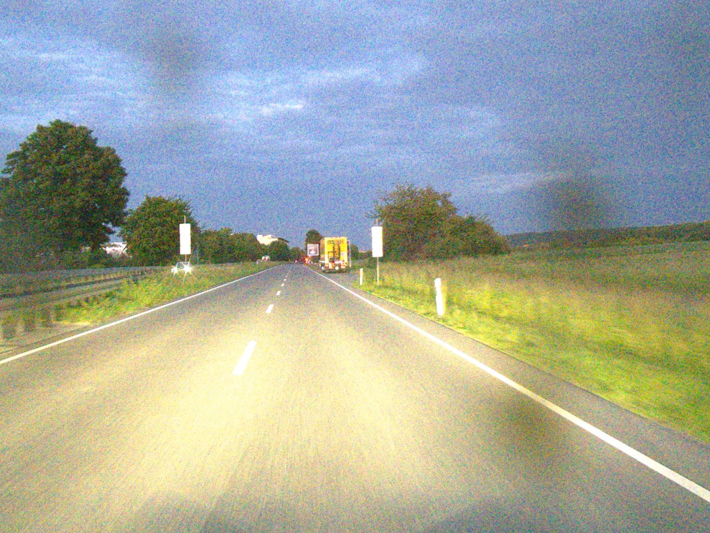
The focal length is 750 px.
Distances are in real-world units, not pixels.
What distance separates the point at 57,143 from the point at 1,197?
698 cm

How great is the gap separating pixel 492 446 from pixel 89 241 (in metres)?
70.7

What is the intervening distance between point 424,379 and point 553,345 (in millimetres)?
4461

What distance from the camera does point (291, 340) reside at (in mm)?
14659

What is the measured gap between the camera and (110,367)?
10.8 metres

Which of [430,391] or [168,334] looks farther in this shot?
[168,334]

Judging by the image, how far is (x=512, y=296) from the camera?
20453mm

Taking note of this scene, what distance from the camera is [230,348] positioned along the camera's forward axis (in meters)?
13.1

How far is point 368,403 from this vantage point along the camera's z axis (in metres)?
8.19

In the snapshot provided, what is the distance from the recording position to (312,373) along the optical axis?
33.9ft

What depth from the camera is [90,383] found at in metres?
9.31

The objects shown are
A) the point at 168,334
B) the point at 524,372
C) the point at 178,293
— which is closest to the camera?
the point at 524,372

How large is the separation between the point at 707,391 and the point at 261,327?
34.5 feet

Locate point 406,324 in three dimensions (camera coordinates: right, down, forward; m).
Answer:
(1.25, 1.34, 18.27)

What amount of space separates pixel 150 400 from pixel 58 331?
29.3 ft

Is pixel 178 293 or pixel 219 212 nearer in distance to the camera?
pixel 178 293

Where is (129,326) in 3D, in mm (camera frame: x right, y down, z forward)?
(-5302, 1345, 17447)

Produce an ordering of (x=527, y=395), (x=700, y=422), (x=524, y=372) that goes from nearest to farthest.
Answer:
(x=700, y=422)
(x=527, y=395)
(x=524, y=372)

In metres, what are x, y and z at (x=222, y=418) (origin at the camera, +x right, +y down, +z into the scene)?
(-1.31, 1.43, 7.35)

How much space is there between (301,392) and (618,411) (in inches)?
137

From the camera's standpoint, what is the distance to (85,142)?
6526 cm

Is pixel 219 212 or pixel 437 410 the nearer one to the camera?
pixel 437 410

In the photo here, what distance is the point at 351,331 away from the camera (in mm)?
16271
